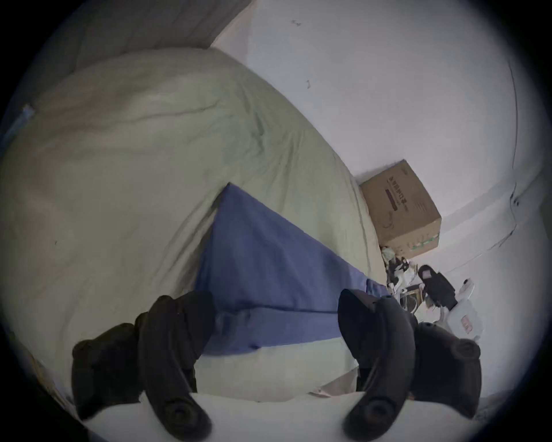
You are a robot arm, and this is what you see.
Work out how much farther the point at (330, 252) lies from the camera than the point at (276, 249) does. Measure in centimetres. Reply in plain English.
Relative to the camera, the point at (330, 252) is deeper than the point at (276, 249) by 11.1 cm.
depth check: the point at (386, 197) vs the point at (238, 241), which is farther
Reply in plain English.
Looking at the point at (386, 197) and the point at (238, 241), the one further back is the point at (386, 197).
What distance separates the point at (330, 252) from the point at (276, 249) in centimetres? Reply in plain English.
In the real scene, the point at (330, 252) and the point at (276, 249) are separated by 16.3 cm, point to point.
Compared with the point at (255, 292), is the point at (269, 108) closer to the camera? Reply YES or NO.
NO.
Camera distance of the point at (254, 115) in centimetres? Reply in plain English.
In this image, the depth of the point at (254, 115) is roughly 37.0 cm.
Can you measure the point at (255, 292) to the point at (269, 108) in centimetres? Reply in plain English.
The point at (269, 108) lies at a distance from the point at (255, 292) of about 56.4 cm.
